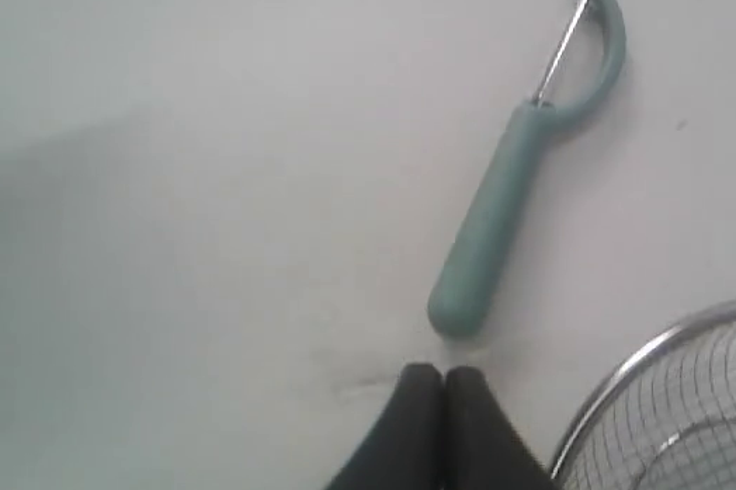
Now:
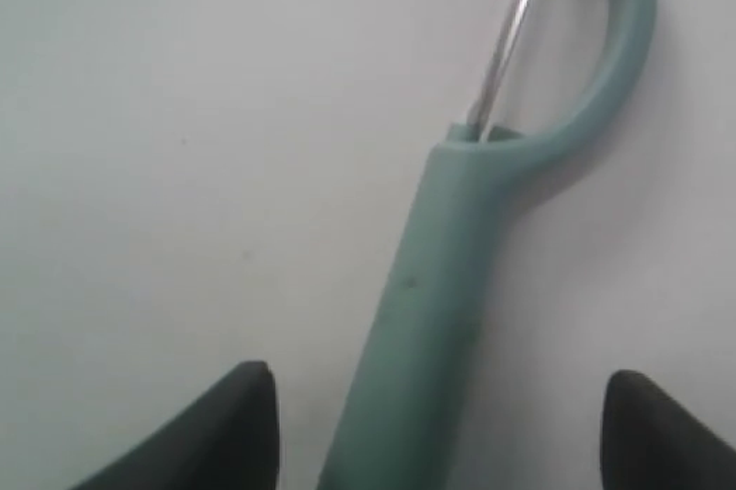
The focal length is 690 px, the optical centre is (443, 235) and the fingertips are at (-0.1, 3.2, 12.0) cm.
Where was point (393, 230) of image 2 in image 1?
[488, 144]
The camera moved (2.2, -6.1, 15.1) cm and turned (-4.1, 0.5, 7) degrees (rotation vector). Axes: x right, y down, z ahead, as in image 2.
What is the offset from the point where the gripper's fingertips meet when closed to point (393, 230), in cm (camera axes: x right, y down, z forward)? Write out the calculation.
In image 1: (488, 144)
Lens distortion: small
Corrected for the turn = (488, 144) rotated by (4.1, -0.5, -7) degrees = (468, 89)
Parallax in y = 89 − 230 = -141 px
Pixels from centre = 89 − 235 = -146 px
Depth = (focal length × move down − pixels from centre × move ahead) / parallax = (690 × (-6.1) − (-146) × 15.1) / (-141) = (-4209 − (-2204.6)) / (-141) = -2004.4 / (-141) = 14.2 cm
Right of the camera = (x − centre x) × depth / focal length = (393 − 443) × 14.2 / 690 = -1.0 cm
Down from the camera = (y − centre y) × depth / focal length = (230 − 235) × 14.2 / 690 = -0.1 cm
From the fingertips = (right, down, depth) − fingertips = (-1.0, -0.1, 14.2) − (-0.1, 3.2, 12.0) = (-0.9, -3.3, 2.2) cm
Would closing now pinch that exact spot? no
